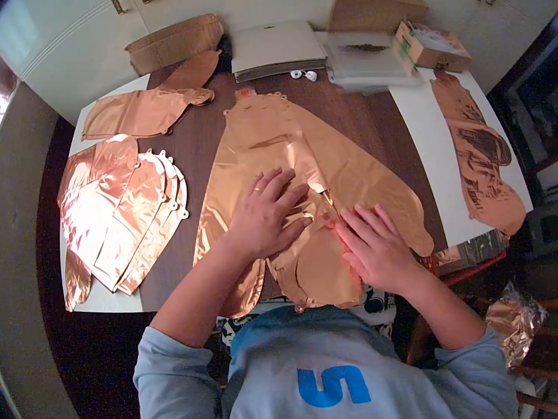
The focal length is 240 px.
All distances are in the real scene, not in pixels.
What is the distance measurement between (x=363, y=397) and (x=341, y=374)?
45 millimetres

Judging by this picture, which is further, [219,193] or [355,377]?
[219,193]

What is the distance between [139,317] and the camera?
346mm

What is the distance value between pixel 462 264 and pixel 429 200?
1.604ft

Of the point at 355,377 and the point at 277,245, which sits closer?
the point at 355,377

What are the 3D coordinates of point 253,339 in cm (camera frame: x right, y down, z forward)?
(-5.7, 25.4, 41.7)

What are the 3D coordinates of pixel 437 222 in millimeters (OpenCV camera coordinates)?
(281, 25, 356)

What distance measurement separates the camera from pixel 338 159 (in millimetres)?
393

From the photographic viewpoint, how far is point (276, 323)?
46.8cm

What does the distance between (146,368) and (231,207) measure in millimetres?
279

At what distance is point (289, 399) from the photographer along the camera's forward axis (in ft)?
0.64

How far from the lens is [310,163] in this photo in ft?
1.29

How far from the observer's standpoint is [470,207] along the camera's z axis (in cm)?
35.6

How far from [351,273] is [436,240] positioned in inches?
6.72

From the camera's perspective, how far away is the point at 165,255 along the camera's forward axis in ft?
1.22

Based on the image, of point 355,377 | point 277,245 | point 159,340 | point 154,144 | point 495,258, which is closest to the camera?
point 355,377

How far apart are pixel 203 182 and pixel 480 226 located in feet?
1.79

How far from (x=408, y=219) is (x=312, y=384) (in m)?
0.30

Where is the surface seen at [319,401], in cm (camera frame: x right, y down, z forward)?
(3.6, 20.5, 18.9)

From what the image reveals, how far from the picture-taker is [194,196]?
0.40 metres

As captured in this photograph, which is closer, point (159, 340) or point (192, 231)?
point (159, 340)

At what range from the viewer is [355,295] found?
32.6 centimetres

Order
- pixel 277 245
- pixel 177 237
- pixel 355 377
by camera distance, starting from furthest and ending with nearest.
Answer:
1. pixel 177 237
2. pixel 277 245
3. pixel 355 377
